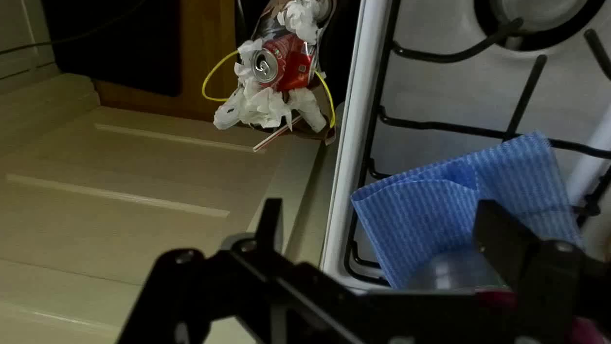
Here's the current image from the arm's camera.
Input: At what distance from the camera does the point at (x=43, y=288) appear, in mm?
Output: It's about 751 millimetres away.
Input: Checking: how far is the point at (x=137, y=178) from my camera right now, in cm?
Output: 110.9 centimetres from the camera.
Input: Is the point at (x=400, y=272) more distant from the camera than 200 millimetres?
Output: yes
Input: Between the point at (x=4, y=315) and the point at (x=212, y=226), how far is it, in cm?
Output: Estimated: 43.6 centimetres.
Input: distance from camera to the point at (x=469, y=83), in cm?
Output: Maybe 32.5 centimetres.
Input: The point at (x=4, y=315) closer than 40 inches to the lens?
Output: yes
